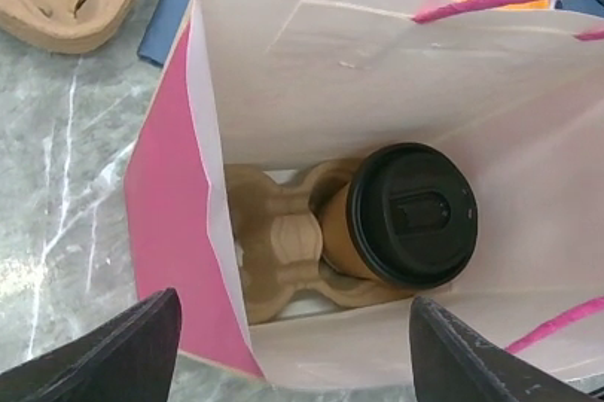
Does moving the takeout coffee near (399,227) to the image centre require decreasing its x-coordinate? yes
Which side, right or left, should the arm veer to avoid clipping the takeout coffee? left
